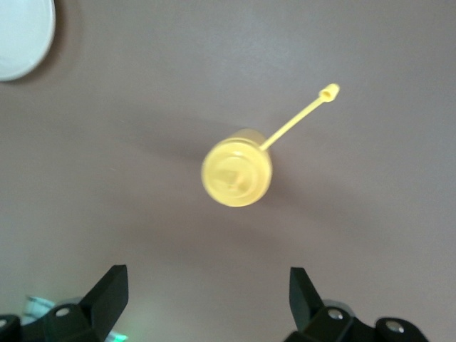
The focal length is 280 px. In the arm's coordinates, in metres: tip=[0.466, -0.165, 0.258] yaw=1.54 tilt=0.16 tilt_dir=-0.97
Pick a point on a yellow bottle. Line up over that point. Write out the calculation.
Yellow bottle: at (236, 174)
Spot straight below the gripper: (242, 175)
Gap right in the picture ≈ 0.008 m, ignoring height (the point only appears left of the landing spot because of the viewpoint)
Gap up in the picture ≈ 0.041 m
Picture right, in the arm's axes = (cos(yaw), sin(yaw)) = (cos(1.54), sin(1.54)) = (0.031, 1.000)
Picture up, in the arm's axes = (-sin(yaw), cos(yaw)) = (-1.000, 0.031)
Move = gap right × picture right + gap up × picture up = 0.008 × (0.031, 1.000) + 0.041 × (-1.000, 0.031) = (-0.041, 0.009) m
Goal = tip + move = (0.466, -0.165) + (-0.041, 0.009) = (0.425, -0.156) m
Length of the move = √((-0.041)² + 0.009²) = 0.042 m
Lined up before moving (within 0.02 m)? 0.042 ≥ 0.02, so no
